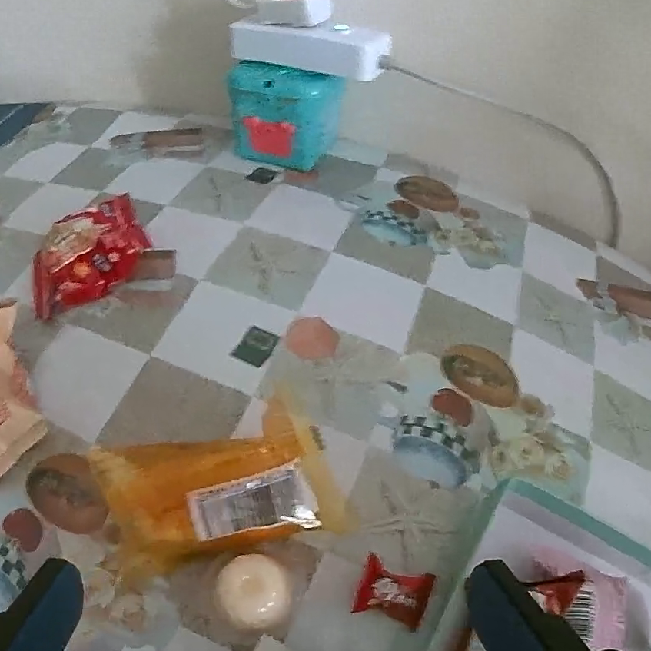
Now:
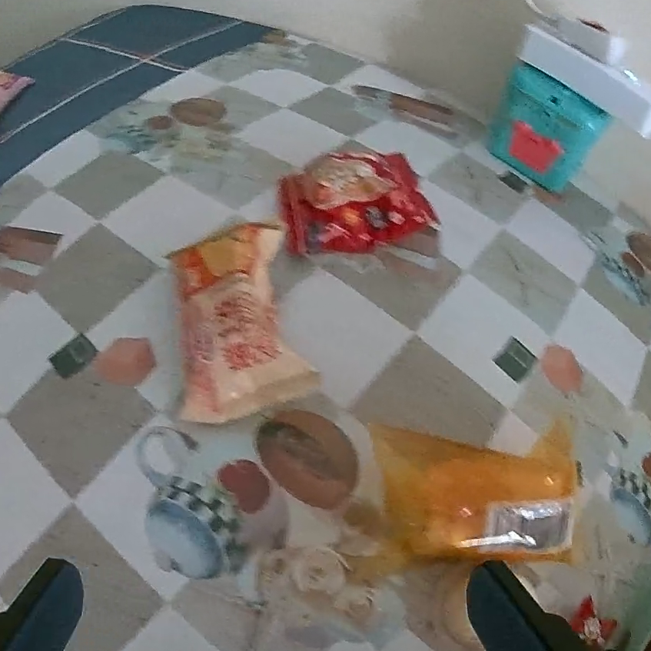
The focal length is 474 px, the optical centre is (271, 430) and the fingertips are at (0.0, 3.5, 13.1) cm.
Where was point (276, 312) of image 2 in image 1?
[27, 376]
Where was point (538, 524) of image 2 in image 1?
[251, 500]
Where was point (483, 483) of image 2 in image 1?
[183, 477]
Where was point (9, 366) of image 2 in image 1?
out of view
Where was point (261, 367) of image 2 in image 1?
[2, 428]
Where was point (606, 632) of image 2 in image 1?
[418, 589]
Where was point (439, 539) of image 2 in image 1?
[153, 539]
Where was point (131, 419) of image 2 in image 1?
out of view
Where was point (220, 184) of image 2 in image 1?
out of view
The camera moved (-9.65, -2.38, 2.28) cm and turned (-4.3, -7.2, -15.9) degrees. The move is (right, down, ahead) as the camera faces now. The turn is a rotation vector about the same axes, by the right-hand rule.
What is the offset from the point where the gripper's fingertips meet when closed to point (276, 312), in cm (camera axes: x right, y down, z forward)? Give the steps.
In image 1: (27, 376)
Lens distortion: too large to triangulate
Depth by eye ≈ 24.7 cm
Right of the camera ≈ 0.3 cm
Down from the camera ≈ -6.3 cm
Offset = (right, down, depth) - fingertips = (0.3, -6.3, 24.7) - (0.0, 3.5, 13.1) = (0.3, -9.8, 11.6) cm
Between the fingers? no
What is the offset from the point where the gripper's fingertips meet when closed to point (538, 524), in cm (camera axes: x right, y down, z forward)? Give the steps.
In image 1: (251, 500)
Lens distortion: too large to triangulate
Depth by eye ≈ 16.7 cm
Right of the camera ≈ 10.8 cm
Down from the camera ≈ 3.8 cm
Offset = (right, down, depth) - fingertips = (10.8, 3.8, 16.7) - (0.0, 3.5, 13.1) = (10.8, 0.3, 3.6) cm
Between the fingers? no
